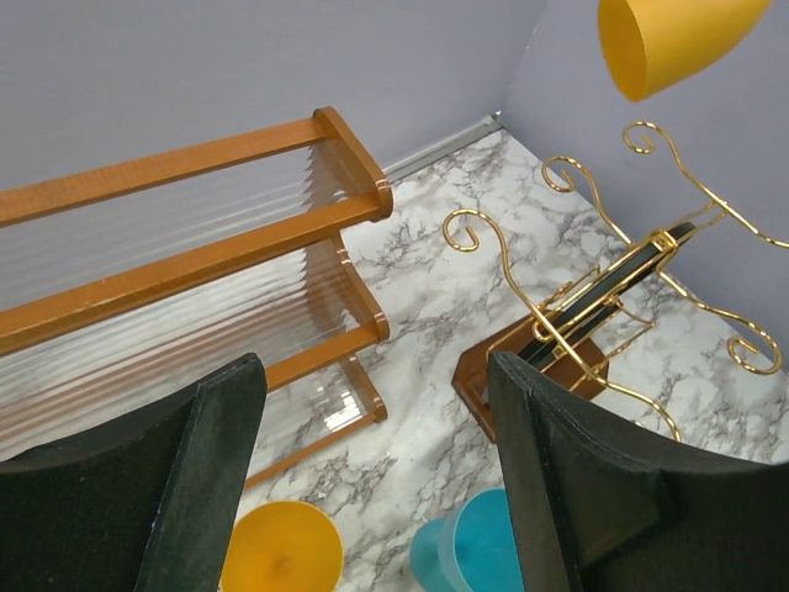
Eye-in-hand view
Would a small leftward shift of the gripper, as seen by the wrist camera, take it toward or away from the yellow cup located at [286, 543]?
toward
Would pulling the rack located at [239, 268] to the right bring it closer to the centre of the photo?
yes
Are both of these false from the camera's view: 'the yellow cup located at [286, 543] is left of the gripper' and 'the gripper is right of the yellow cup located at [286, 543]'?
no
